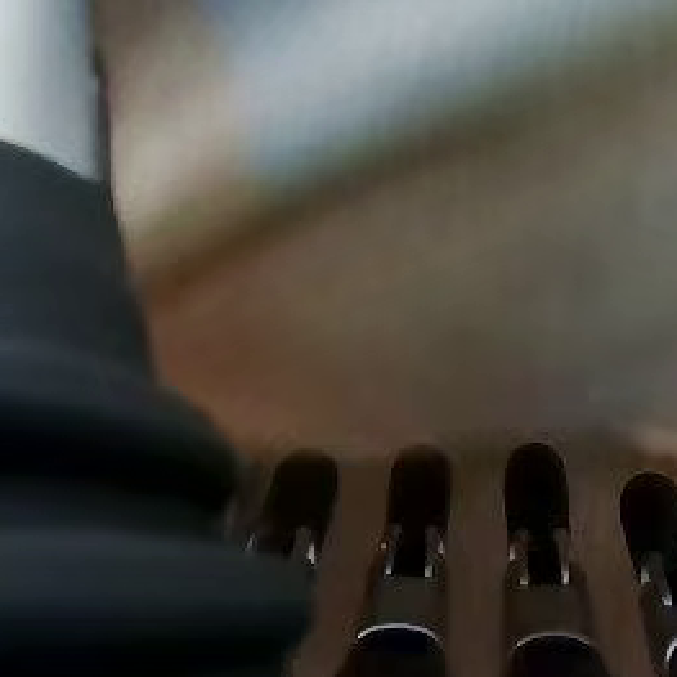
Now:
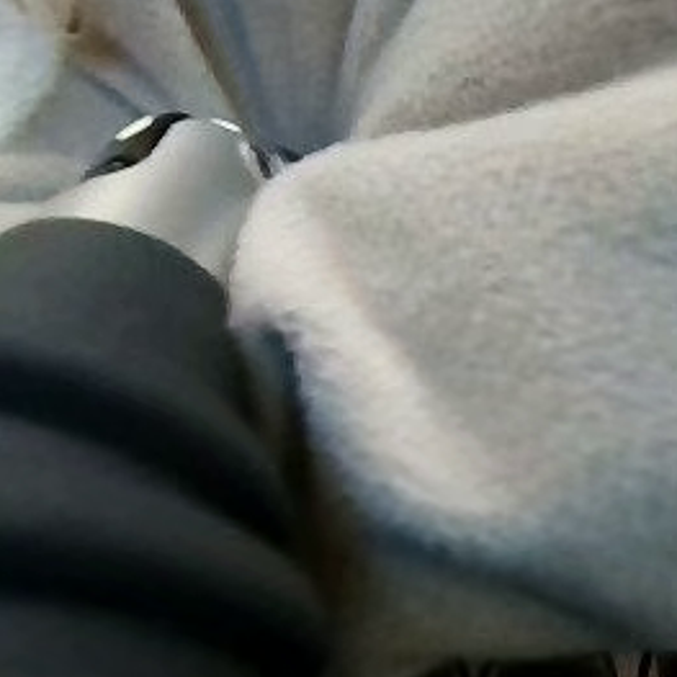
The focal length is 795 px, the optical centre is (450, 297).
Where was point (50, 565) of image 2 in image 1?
moved
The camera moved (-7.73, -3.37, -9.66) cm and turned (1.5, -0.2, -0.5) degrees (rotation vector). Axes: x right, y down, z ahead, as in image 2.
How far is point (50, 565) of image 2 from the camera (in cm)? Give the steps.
Match in image 1: it moved, so can't triangulate
Depth by eye ≈ 4.4 cm
